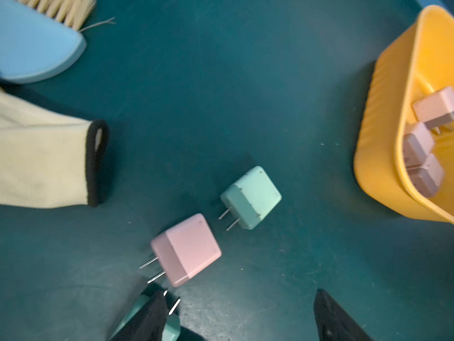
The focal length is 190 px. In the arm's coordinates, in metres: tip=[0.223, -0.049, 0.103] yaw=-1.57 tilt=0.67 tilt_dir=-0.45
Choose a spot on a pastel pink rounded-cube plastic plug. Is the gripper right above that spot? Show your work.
Pastel pink rounded-cube plastic plug: at (191, 247)
Where the gripper would land: (214, 254)
Offset right in the image: about -0.019 m
Offset up in the image: about 0.007 m
Image right, in the arm's axes = (cos(yaw), sin(yaw)) = (cos(-1.57), sin(-1.57)) = (0.001, -1.000)
Image up, in the arm's axes = (-sin(yaw), cos(yaw)) = (1.000, 0.001)
Move = offset right * image right + offset up * image up = -0.019 * (0.001, -1.000) + 0.007 * (1.000, 0.001) = (0.007, 0.019) m
Goal = tip + move = (0.223, -0.049) + (0.007, 0.019) = (0.230, -0.030) m
Length of the move = sqrt(0.007^2 + 0.019^2) = 0.02025 m
Lined up (within 0.02 m)? 0.02025 >= 0.02, so no
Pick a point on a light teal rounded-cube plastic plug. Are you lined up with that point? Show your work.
Light teal rounded-cube plastic plug: at (251, 196)
Where the gripper would land: (214, 254)
Offset right in the image: about 0.034 m
Offset up in the image: about 0.046 m
Image right, in the arm's axes = (cos(yaw), sin(yaw)) = (cos(-1.57), sin(-1.57)) = (0.001, -1.000)
Image up, in the arm's axes = (-sin(yaw), cos(yaw)) = (1.000, 0.001)
Move = offset right * image right + offset up * image up = 0.034 * (0.001, -1.000) + 0.046 * (1.000, 0.001) = (0.046, -0.034) m
Goal = tip + move = (0.223, -0.049) + (0.046, -0.034) = (0.269, -0.083) m
Length of the move = sqrt(0.046^2 + (-0.034)^2) = 0.057 m
Lined up (within 0.02 m)? 0.057 >= 0.02, so no
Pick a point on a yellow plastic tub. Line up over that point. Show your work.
Yellow plastic tub: at (378, 171)
Where the gripper would land: (214, 254)
Offset right in the image: about 0.171 m
Offset up in the image: about 0.071 m
Image right, in the arm's axes = (cos(yaw), sin(yaw)) = (cos(-1.57), sin(-1.57)) = (0.001, -1.000)
Image up, in the arm's axes = (-sin(yaw), cos(yaw)) = (1.000, 0.001)
Move = offset right * image right + offset up * image up = 0.171 * (0.001, -1.000) + 0.071 * (1.000, 0.001) = (0.071, -0.171) m
Goal = tip + move = (0.223, -0.049) + (0.071, -0.171) = (0.294, -0.220) m
Length of the move = sqrt(0.071^2 + (-0.171)^2) = 0.185 m
Lined up before moving (within 0.02 m)? 0.185 >= 0.02, so no
